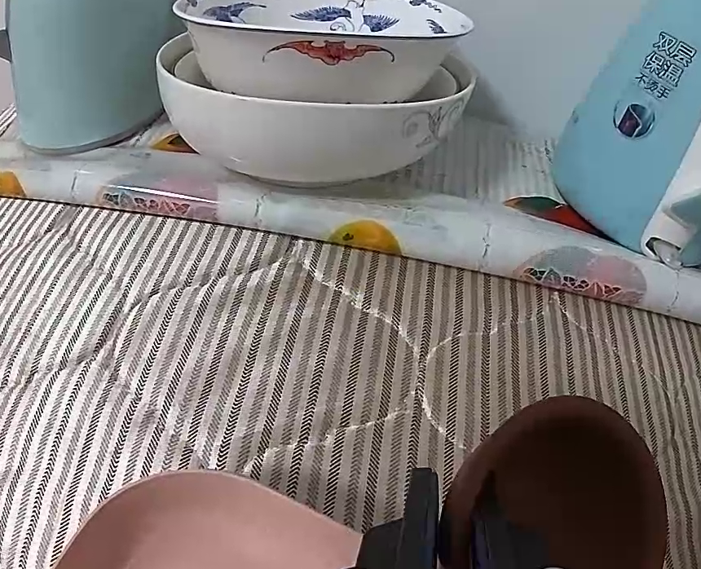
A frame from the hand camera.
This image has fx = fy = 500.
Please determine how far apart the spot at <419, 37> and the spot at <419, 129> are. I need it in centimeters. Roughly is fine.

Approx. 5 cm.

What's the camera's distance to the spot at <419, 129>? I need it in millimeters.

Approx. 248 mm.

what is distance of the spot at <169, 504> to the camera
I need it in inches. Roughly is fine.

Approx. 6 in.

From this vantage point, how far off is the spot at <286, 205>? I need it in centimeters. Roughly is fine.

Approx. 27 cm.

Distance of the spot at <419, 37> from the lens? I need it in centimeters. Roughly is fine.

Approx. 22 cm.

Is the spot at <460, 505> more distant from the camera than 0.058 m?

Yes.

